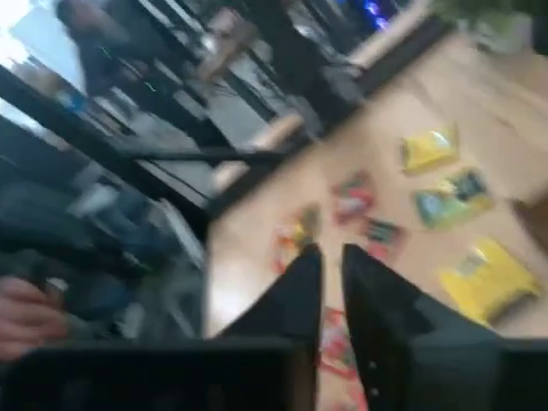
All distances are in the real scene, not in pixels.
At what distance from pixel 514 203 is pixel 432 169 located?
17.2 cm

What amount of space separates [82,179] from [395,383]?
124.78 inches

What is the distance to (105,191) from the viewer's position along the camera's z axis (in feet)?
6.901

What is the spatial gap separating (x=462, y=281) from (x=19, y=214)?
2.350 metres

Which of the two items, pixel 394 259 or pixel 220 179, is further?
pixel 220 179

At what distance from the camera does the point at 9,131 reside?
2.919m

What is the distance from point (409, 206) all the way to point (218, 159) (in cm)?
39.7

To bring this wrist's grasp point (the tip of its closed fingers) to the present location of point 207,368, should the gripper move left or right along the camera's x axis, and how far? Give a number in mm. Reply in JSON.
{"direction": "left", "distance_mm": 23}

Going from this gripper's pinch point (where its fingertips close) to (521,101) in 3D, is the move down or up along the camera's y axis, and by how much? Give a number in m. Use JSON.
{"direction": "up", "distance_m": 0.141}

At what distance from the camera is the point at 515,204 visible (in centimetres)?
28.9

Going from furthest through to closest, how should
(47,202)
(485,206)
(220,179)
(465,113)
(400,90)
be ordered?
(47,202), (220,179), (400,90), (465,113), (485,206)

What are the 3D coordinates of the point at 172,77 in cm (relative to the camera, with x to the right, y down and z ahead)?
(-57.0, -73.0, 213.0)

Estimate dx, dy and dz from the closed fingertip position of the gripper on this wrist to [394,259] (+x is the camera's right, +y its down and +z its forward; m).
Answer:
(0.123, 0.044, 0.313)

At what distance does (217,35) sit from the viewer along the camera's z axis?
2.126m

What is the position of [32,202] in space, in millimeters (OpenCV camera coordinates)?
(-1395, -17, 2209)

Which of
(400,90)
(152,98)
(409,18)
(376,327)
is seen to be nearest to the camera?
(376,327)

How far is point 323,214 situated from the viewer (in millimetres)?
560

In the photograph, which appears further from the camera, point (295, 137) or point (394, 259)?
point (295, 137)

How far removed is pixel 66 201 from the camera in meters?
2.445

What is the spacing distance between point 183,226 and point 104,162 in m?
0.188

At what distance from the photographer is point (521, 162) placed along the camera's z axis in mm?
375

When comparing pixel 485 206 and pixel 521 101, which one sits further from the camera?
pixel 521 101

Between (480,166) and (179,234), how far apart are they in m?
0.556

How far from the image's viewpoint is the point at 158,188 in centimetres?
74.9

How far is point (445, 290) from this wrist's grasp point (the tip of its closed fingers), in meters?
0.298

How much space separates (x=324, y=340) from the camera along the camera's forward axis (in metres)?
0.421

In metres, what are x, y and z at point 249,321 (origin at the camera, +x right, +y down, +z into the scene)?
(-0.004, 0.020, 0.064)
